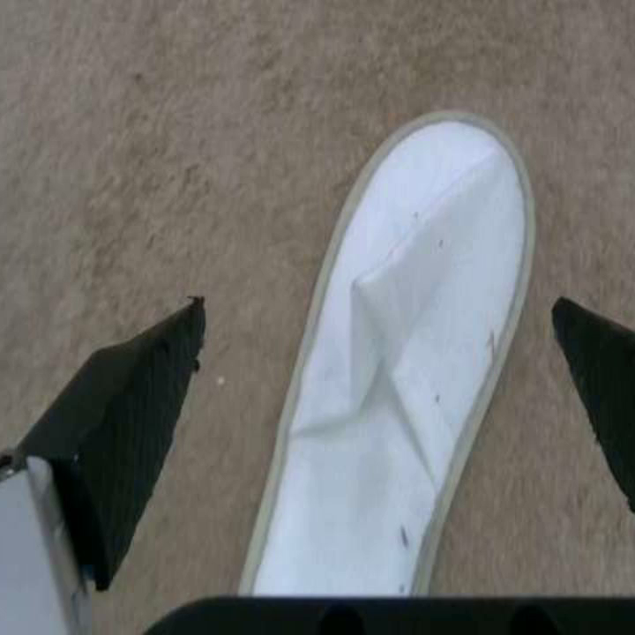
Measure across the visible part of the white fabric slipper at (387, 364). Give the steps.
Real size ≈ 10.2 cm
Opposite edges: (302, 338), (490, 396)
Apparent size = √((490 - 302)² + (396 - 338)²) = 197 px
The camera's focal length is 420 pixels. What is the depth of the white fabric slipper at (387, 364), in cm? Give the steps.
Depth = focal length × real size / apparent size = 420 × 10.2 / 197 = 21.7 cm
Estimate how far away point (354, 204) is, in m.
0.249
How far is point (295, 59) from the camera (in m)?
0.291
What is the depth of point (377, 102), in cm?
28.0
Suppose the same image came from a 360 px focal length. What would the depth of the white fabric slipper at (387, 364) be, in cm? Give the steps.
Depth = focal length × real size / apparent size = 360 × 10.2 / 197 = 18.6 cm
